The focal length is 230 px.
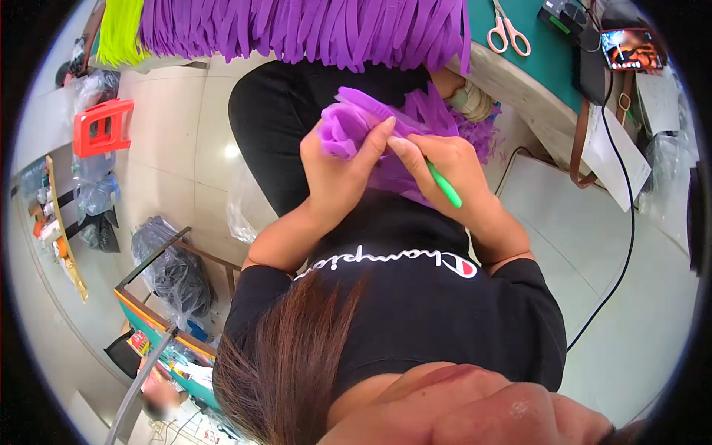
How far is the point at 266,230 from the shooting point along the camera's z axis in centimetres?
33.0

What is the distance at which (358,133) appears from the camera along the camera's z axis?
0.185 m

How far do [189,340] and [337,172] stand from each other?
93.6 cm

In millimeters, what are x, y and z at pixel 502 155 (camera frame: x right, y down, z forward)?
(702, -305, 918)

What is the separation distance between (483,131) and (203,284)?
1.872 metres

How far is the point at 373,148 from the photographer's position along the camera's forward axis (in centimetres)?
19.4

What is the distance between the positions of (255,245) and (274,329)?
18.3cm

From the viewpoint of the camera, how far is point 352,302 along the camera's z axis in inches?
8.29

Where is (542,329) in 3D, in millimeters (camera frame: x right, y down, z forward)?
(180, 109, 147)

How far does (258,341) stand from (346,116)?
0.221m

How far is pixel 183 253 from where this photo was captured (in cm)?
121.2

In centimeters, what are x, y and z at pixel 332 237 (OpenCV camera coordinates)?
(-4.4, 3.4, 40.5)

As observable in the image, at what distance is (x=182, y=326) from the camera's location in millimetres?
1167

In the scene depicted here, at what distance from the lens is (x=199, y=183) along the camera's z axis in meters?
1.151

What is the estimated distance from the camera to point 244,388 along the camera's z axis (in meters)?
0.152

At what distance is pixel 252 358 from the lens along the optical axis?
0.582ft
